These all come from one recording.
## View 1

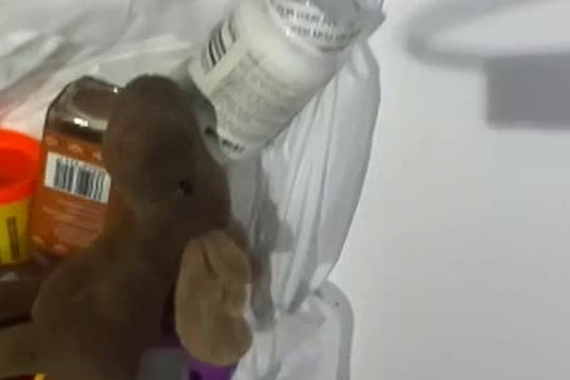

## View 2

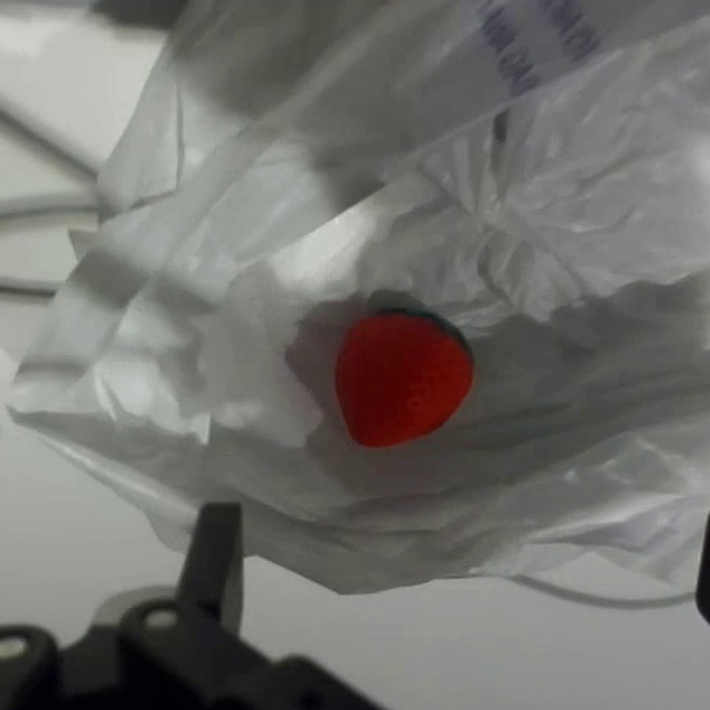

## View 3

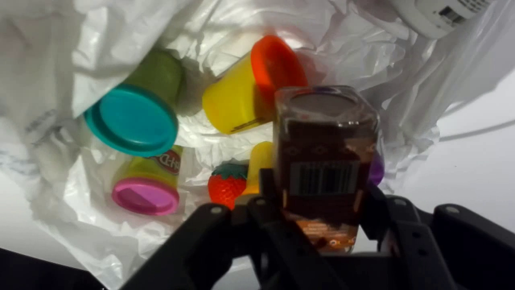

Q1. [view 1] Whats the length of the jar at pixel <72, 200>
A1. My estimate is 0.083 metres.

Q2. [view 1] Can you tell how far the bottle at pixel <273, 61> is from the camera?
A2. 0.380 metres, roughly.

